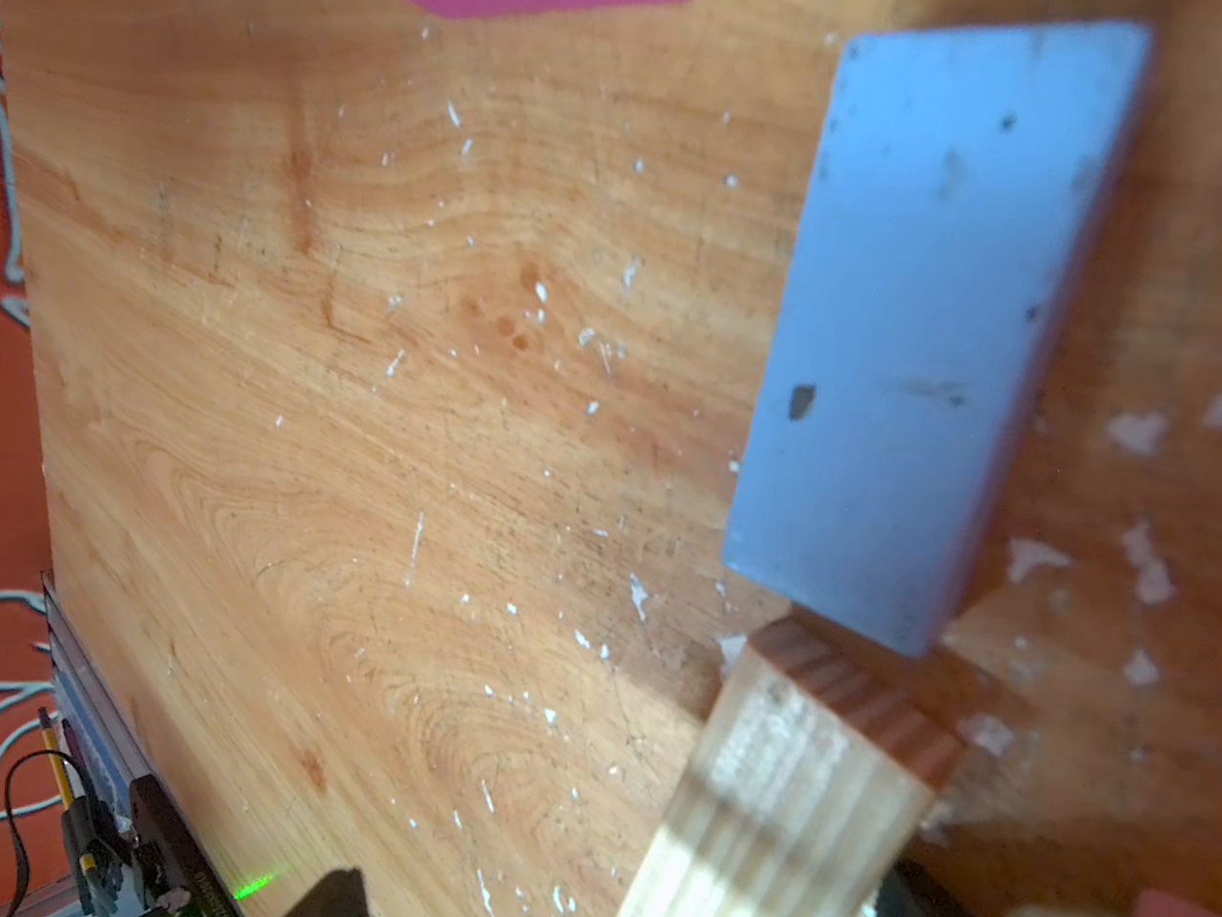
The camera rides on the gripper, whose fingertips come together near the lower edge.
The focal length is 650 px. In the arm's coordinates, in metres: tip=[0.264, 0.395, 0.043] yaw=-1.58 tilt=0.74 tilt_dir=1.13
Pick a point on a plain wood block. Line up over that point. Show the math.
Plain wood block: pixel (816, 774)
Going straight down, the gripper lands at: (665, 873)
Offset right in the picture ≈ 0.023 m
Offset up in the picture ≈ 0.023 m
Picture right, in the arm's axes = (cos(yaw), sin(yaw)) = (cos(-1.58), sin(-1.58)) = (-0.009, -1.000)
Picture up, in the arm's axes = (-sin(yaw), cos(yaw)) = (1.000, -0.009)
Move = offset right * picture right + offset up * picture up = 0.023 * (-0.009, -1.000) + 0.023 * (1.000, -0.009) = (0.023, -0.023) m
Goal = tip + move = (0.264, 0.395) + (0.023, -0.023) = (0.287, 0.372) m
Length of the move = sqrt(0.023^2 + (-0.023)^2) = 0.033 m
Lined up to begin with (within 0.02 m)? 0.033 >= 0.02, so no
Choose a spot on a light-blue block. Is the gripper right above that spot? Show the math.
Light-blue block: pixel (978, 122)
Going straight down, the gripper lands at: (665, 873)
Offset right in the picture ≈ 0.035 m
Offset up in the picture ≈ 0.093 m
Picture right, in the arm's axes = (cos(yaw), sin(yaw)) = (cos(-1.58), sin(-1.58)) = (-0.009, -1.000)
Picture up, in the arm's axes = (-sin(yaw), cos(yaw)) = (1.000, -0.009)
Move = offset right * picture right + offset up * picture up = 0.035 * (-0.009, -1.000) + 0.093 * (1.000, -0.009) = (0.093, -0.036) m
Goal = tip + move = (0.264, 0.395) + (0.093, -0.036) = (0.357, 0.359) m
Length of the move = sqrt(0.093^2 + (-0.036)^2) = 0.100 m
Lined up (within 0.02 m)? 0.100 >= 0.02, so no
